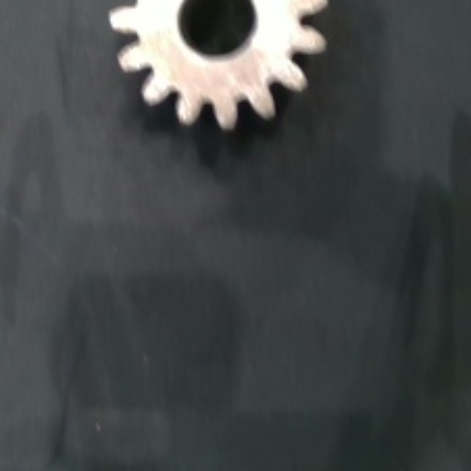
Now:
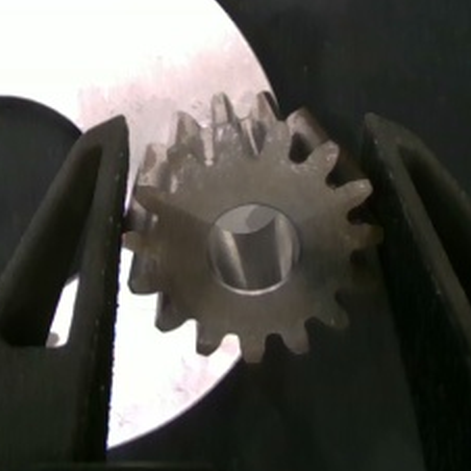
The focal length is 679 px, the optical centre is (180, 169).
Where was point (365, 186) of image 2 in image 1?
on the gripper
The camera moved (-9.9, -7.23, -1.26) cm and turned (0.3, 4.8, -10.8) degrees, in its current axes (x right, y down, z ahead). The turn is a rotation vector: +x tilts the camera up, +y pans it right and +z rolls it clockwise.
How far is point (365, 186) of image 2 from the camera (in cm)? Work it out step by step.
In image 1: it moves with the camera, so can't triangulate
Estimated depth: about 10.4 cm
